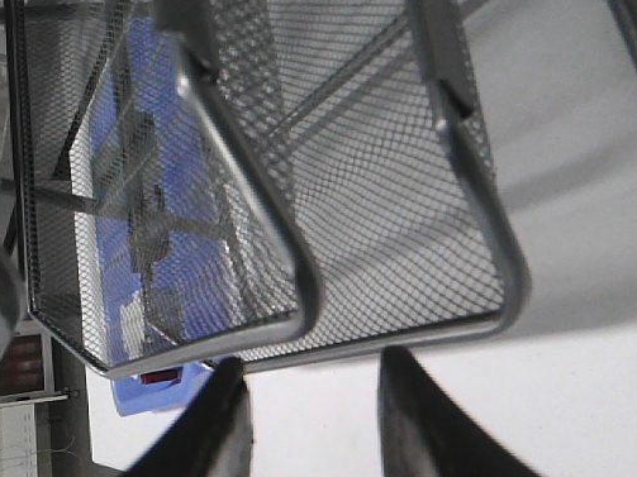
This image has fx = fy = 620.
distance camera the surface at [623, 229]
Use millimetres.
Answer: 187 mm
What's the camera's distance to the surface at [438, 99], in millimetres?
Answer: 138 mm
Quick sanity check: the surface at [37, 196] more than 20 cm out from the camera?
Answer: yep
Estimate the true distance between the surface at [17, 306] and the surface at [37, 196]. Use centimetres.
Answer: 25.8 cm
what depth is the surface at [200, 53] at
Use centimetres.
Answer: 10.7 cm
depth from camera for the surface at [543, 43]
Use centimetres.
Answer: 20.9 cm
